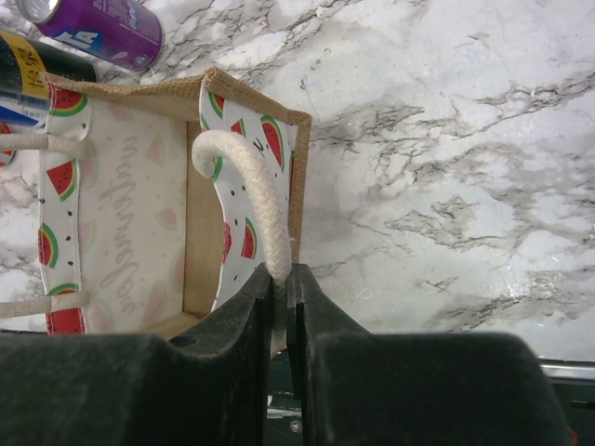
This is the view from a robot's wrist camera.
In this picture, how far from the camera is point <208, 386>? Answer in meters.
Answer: approx. 0.049 m
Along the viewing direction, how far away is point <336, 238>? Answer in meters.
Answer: approx. 0.336 m
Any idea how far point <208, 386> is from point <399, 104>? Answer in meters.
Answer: approx. 0.303 m
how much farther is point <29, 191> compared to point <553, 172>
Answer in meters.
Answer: approx. 0.206 m
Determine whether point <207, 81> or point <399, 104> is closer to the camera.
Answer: point <207, 81>
